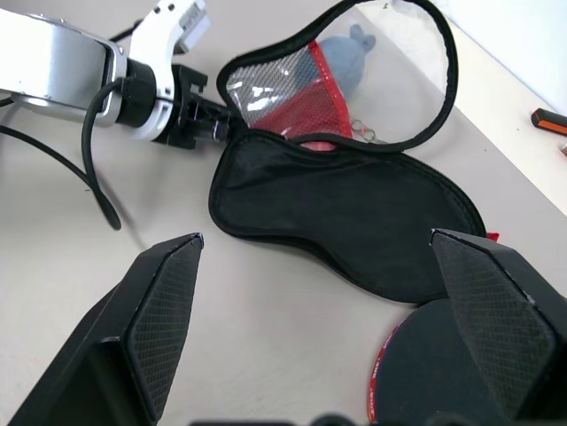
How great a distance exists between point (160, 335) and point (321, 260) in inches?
9.20

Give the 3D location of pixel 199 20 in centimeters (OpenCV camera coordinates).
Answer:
(-6.2, -15.0, 27.2)

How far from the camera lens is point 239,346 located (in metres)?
0.248

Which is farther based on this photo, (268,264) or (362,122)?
(362,122)

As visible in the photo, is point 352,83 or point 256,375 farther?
point 352,83

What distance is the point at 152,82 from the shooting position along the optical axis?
0.804ft

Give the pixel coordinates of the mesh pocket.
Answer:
(265, 90)

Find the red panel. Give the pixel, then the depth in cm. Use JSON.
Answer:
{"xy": [320, 114], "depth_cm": 34.8}

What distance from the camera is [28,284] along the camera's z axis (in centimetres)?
23.6

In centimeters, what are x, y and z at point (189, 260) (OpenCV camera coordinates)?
(-2.4, 1.3, 9.2)

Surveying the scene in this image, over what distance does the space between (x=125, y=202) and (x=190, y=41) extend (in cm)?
13.9

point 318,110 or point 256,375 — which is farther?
point 318,110

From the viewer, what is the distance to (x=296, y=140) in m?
0.339

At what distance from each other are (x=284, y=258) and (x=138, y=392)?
0.229m

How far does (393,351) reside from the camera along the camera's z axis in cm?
26.5

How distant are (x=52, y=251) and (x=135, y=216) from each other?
0.204 feet

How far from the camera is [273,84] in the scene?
0.347m

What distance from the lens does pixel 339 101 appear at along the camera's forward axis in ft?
1.141

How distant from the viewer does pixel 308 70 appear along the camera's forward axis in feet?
1.128
